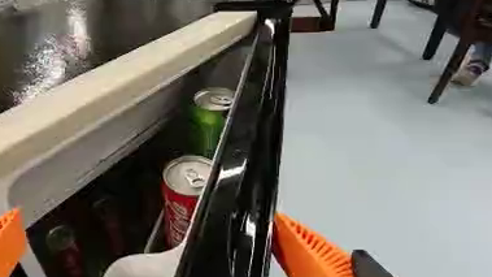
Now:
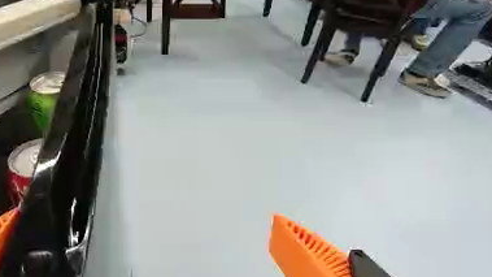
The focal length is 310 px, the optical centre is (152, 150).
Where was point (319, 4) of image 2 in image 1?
[448, 14]
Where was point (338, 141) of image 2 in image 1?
[484, 173]
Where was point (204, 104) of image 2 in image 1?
[310, 123]
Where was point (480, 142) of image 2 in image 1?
out of view
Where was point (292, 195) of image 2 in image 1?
[432, 236]
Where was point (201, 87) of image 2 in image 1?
[306, 105]
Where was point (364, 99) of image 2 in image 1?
out of view
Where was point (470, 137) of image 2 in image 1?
out of view
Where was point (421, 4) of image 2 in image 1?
out of view
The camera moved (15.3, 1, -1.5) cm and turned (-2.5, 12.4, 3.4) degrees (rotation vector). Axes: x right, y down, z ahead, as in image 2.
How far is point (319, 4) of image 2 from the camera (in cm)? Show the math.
Match in image 1: (448, 14)
Lens distortion: too large to triangulate
Depth by eye ≈ 230.4 cm
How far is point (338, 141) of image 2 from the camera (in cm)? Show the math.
Match in image 1: (484, 173)
Lens distortion: too large to triangulate
Depth by eye ≈ 150.8 cm
